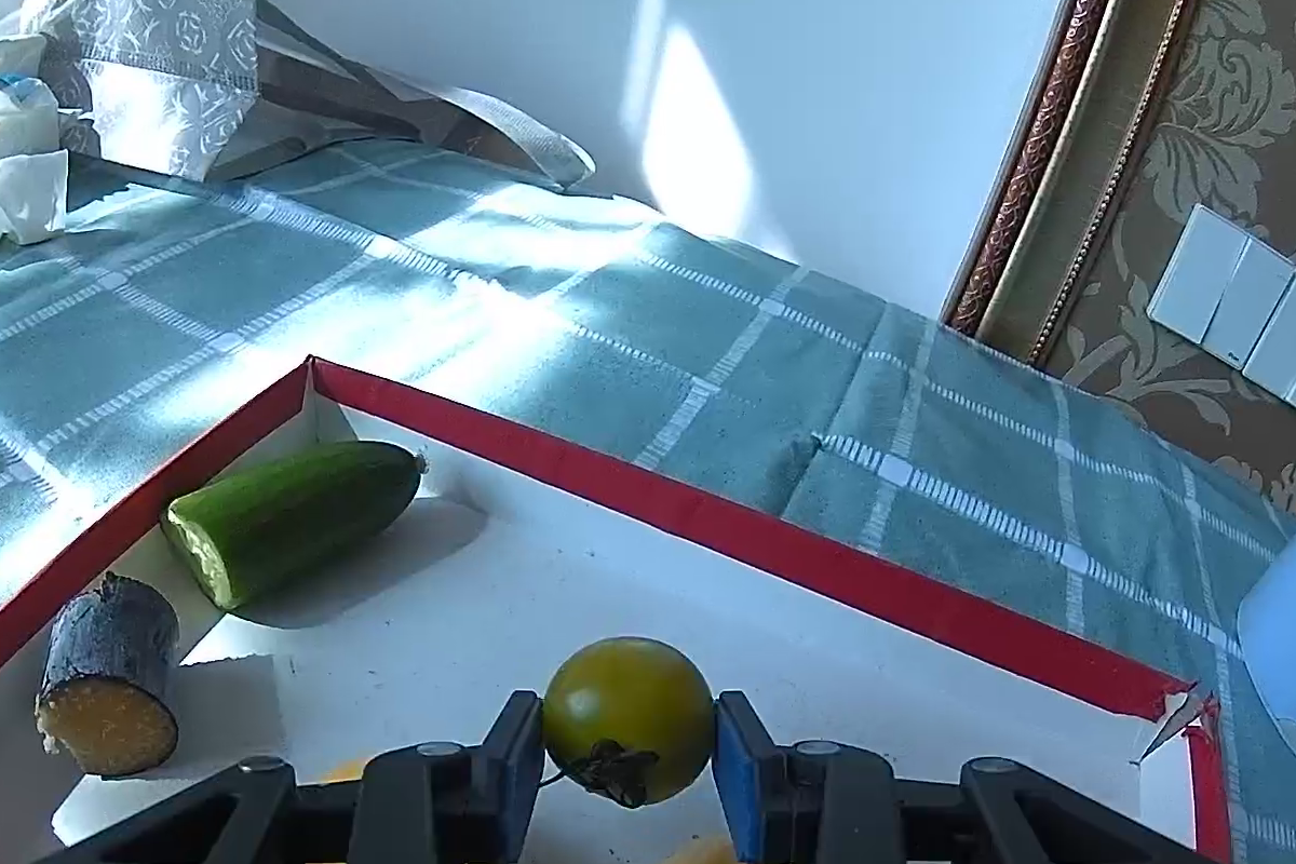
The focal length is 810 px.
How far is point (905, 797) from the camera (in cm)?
8.6
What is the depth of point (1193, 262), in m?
0.42
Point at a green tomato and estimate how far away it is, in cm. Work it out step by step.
Location: (631, 726)
Opposite edges: (628, 637), (628, 806)
Size in pixels = 806 - 637 = 169 px
True size ≈ 2.9 cm
Distance from the camera = focal length × true size / size in pixels = 810 × 2.9 / 169 = 13.9 cm
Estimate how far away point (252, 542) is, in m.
0.20
